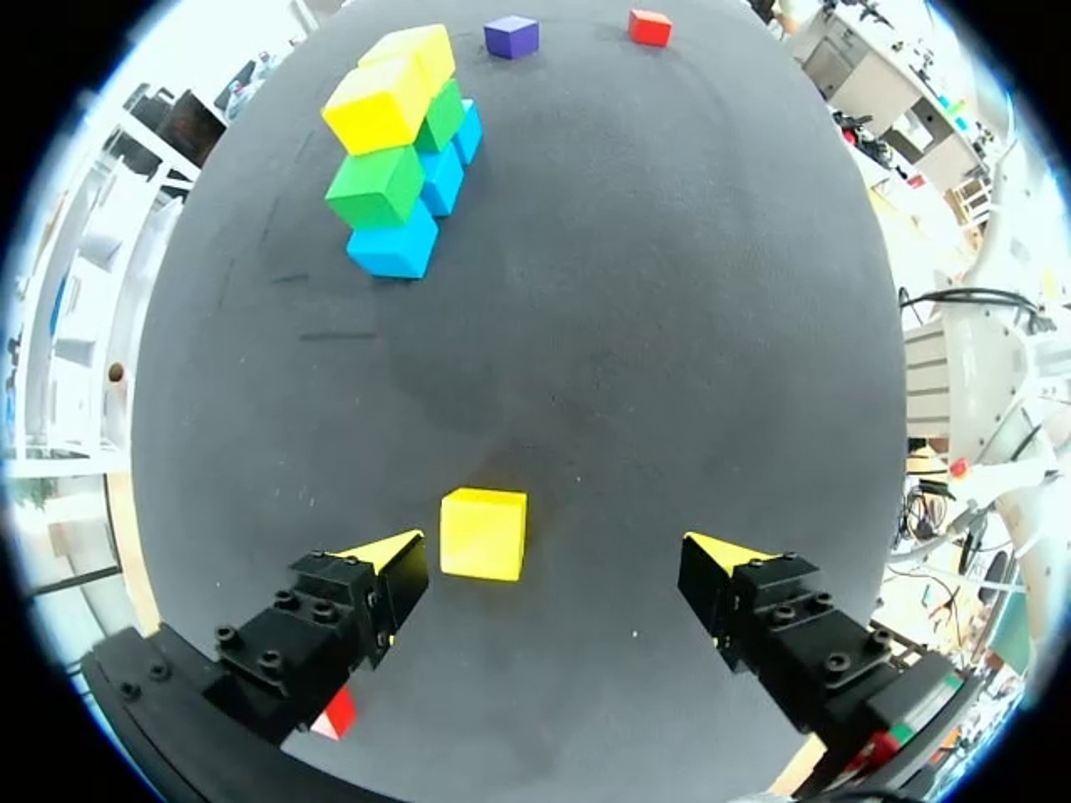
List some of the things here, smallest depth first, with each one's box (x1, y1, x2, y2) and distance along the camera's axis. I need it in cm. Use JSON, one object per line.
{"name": "green cube", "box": [325, 146, 423, 229], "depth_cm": 9.9}
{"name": "yellow cube", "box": [440, 488, 527, 581], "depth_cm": 11.4}
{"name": "blue cube", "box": [346, 199, 438, 279], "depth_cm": 13.3}
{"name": "blue cube", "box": [420, 147, 464, 217], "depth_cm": 13.5}
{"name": "blue cube", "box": [454, 99, 482, 166], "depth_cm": 14.5}

